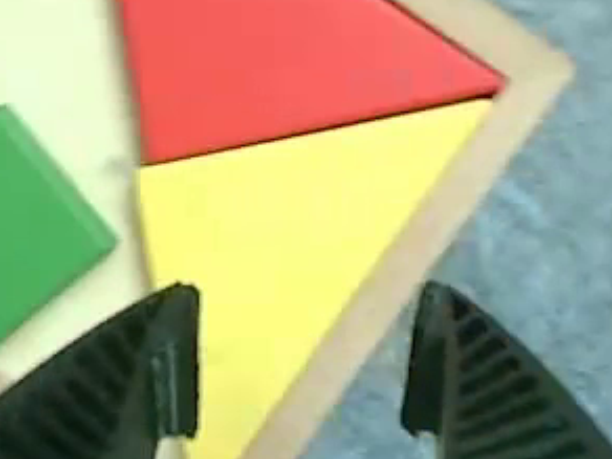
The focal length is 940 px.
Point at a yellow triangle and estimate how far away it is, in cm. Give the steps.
Pixel: (279, 225)
Endpoints: (151, 167), (344, 305)
Apparent span = √((344 − 151)² + (305 − 167)²) = 237 px
True span ≈ 4.4 cm
Distance = focal length × true span / apparent span = 940 × 4.4 / 237 = 17.5 cm
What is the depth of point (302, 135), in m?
0.175
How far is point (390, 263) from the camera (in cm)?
17.7
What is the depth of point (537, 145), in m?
0.185
